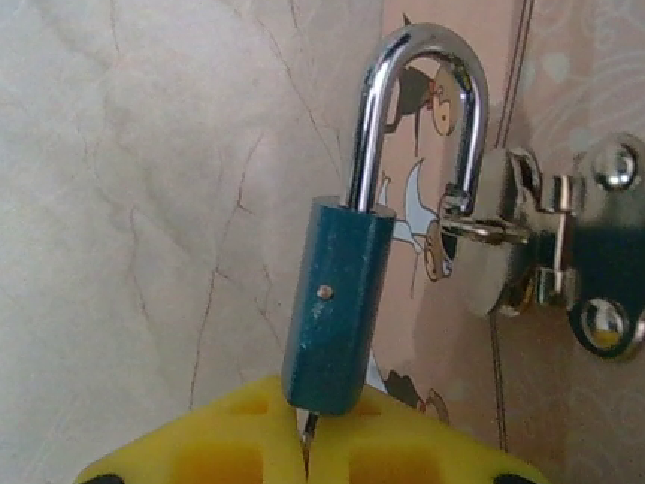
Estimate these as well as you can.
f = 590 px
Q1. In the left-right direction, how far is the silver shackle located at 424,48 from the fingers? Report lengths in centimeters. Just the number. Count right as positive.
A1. 1.4

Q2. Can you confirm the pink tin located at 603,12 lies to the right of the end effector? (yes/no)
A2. yes

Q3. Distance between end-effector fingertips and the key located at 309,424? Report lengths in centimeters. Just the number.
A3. 1.7

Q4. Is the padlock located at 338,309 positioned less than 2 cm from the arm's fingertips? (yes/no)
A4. no

